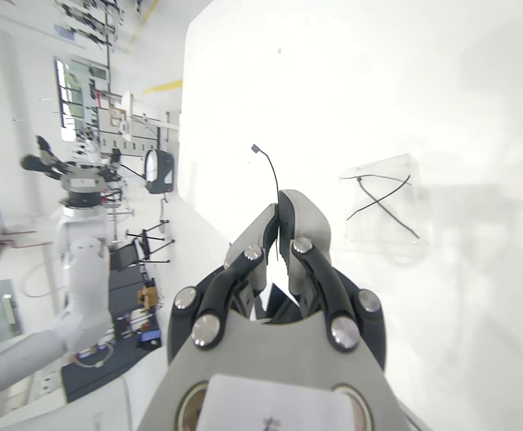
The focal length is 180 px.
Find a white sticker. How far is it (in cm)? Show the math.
Pixel: (235, 404)
Edges: (204, 402), (351, 402)
Size in the image = 351 − 204 = 147 px
Real size ≈ 3.5 cm
Distance = focal length × real size / size in the image = 180 × 3.5 / 147 = 4.3 cm
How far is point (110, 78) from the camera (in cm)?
435.3
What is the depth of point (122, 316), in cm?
361.5
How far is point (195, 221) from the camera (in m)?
2.50
